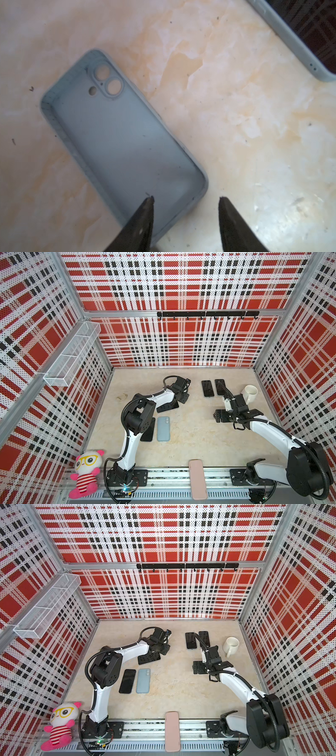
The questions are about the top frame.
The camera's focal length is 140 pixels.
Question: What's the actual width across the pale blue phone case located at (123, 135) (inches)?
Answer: Around 3.1 in across.

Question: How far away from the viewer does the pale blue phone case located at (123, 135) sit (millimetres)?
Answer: About 126 mm.

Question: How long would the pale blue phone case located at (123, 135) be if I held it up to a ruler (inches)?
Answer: It's 6.1 in long.

